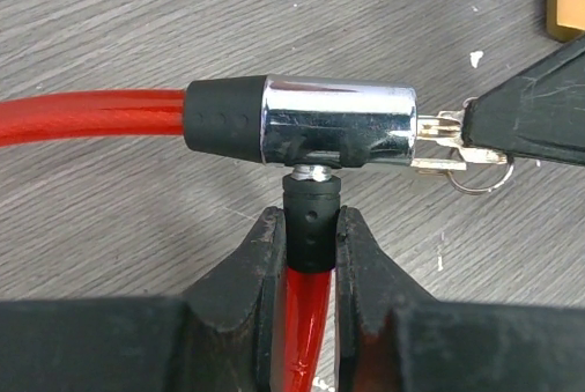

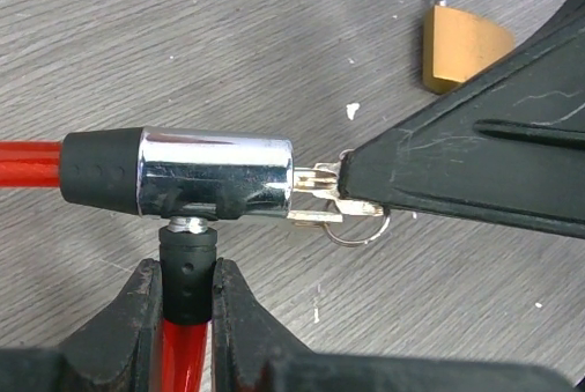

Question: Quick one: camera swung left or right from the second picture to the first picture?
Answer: left

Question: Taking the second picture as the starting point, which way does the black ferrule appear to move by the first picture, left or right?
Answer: right

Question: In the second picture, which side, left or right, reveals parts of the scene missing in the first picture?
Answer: right

